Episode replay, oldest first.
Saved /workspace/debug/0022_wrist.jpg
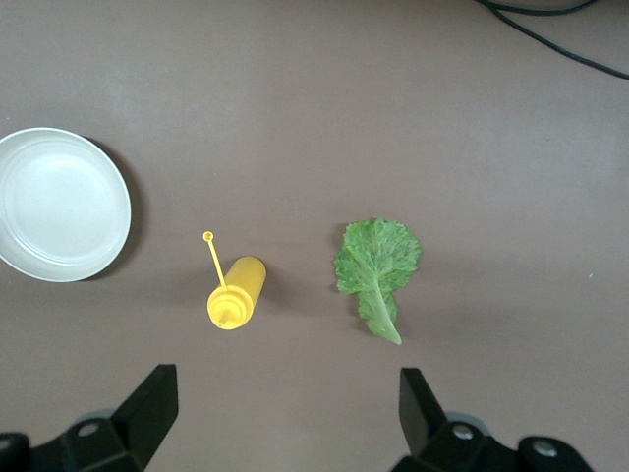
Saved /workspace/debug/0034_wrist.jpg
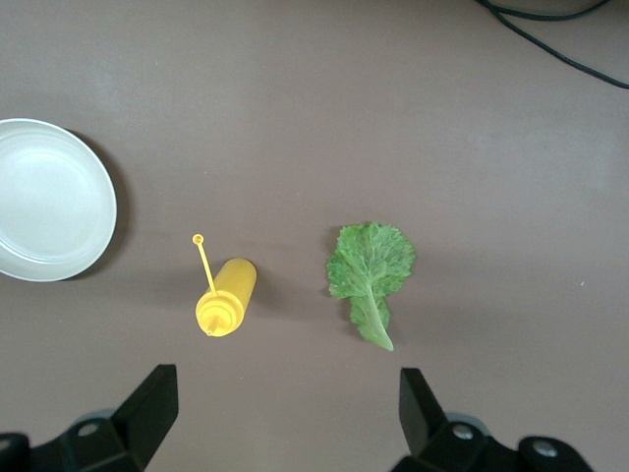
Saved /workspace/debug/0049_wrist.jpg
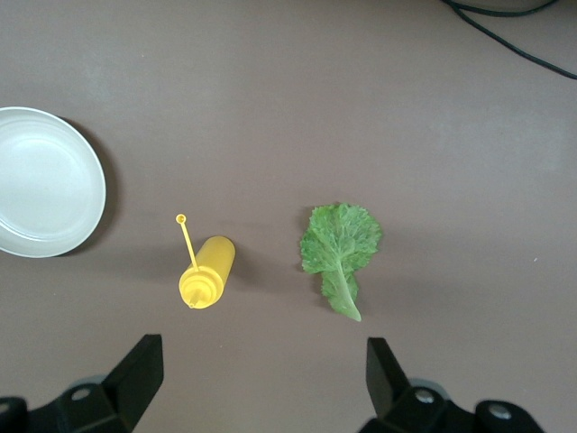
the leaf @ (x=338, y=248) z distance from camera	50 cm
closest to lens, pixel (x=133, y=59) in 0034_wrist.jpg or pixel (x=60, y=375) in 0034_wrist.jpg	Pixel (x=133, y=59) in 0034_wrist.jpg
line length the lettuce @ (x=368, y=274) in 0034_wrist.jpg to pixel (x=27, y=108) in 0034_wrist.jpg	47 cm
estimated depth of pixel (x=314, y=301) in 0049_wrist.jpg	54 cm
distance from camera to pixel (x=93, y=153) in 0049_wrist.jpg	46 cm
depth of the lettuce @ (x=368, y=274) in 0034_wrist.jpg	50 cm
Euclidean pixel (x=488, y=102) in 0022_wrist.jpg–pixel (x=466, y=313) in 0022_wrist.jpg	29 cm
